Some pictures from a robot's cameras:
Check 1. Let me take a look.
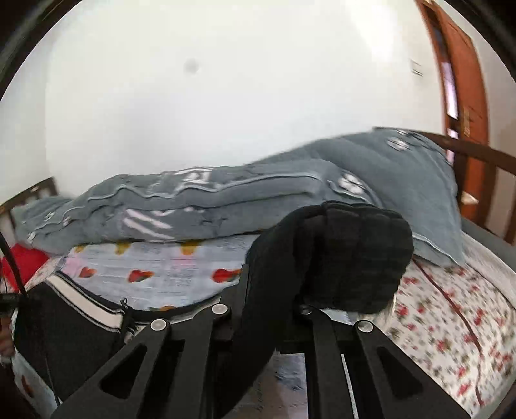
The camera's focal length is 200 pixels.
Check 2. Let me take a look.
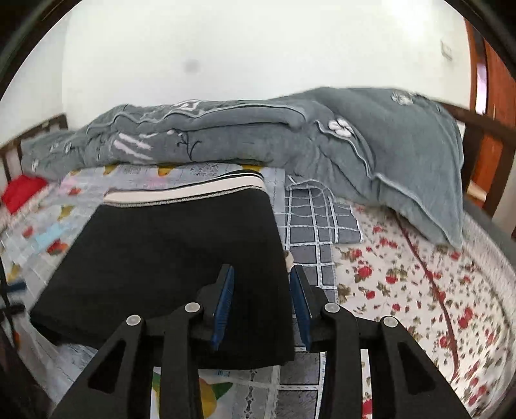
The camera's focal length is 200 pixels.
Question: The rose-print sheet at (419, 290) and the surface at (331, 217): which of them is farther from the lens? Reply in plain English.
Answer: It would be the surface at (331, 217).

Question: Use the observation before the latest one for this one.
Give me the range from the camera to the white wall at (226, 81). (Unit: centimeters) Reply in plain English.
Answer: About 62.8 centimetres from the camera.

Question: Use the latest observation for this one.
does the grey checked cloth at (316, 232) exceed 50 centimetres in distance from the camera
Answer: No.

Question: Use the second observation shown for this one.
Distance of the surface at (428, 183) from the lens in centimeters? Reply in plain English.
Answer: About 27.4 centimetres.

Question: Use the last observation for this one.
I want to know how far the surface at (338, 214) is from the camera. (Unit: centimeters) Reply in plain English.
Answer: 34.1 centimetres or so.

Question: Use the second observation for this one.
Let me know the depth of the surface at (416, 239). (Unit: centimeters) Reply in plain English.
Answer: Roughly 29.7 centimetres.

